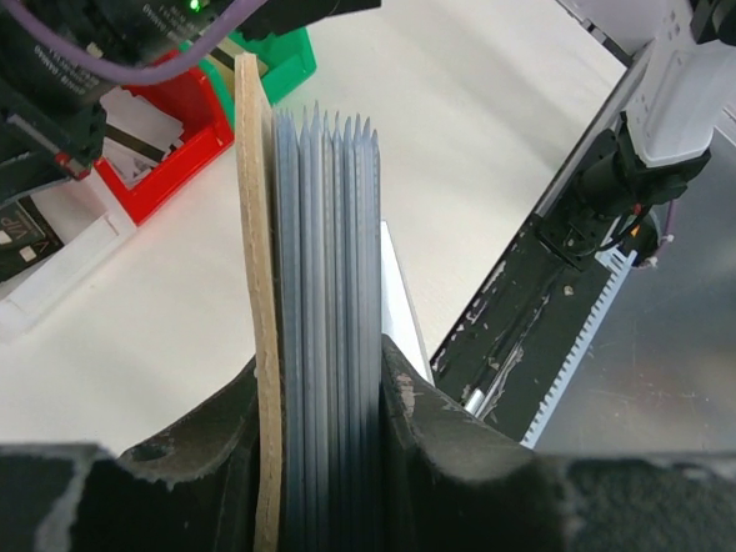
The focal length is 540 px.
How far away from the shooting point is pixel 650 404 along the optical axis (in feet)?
1.95

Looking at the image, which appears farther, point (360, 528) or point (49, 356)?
point (49, 356)

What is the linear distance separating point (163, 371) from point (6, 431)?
0.12m

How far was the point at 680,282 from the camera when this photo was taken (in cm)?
66.2

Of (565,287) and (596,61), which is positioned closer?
(565,287)

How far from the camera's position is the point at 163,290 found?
1.475 feet

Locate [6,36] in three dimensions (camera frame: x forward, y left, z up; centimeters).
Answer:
(24.8, 17.4, 11.5)

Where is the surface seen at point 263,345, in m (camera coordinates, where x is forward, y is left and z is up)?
(0.089, 0.018, -0.012)

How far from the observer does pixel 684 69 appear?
0.38 meters

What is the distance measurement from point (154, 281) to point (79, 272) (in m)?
0.06

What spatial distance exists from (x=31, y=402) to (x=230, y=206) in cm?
22.8

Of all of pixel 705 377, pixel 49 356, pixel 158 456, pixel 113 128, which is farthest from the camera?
pixel 705 377

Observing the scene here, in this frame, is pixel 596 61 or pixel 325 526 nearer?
pixel 325 526

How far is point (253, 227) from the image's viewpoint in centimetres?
8.8

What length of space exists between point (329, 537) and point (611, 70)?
79.2 centimetres

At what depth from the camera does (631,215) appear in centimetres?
66.1

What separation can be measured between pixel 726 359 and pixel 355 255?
70.4 cm

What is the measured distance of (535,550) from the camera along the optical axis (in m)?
0.04

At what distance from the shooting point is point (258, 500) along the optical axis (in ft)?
0.27

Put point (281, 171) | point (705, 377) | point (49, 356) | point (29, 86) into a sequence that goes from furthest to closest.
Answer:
point (705, 377), point (49, 356), point (29, 86), point (281, 171)

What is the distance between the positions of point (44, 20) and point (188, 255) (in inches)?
9.58

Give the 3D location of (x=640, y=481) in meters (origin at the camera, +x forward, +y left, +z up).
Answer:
(0.034, -0.017, -0.013)

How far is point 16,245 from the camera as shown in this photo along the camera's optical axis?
0.41 meters
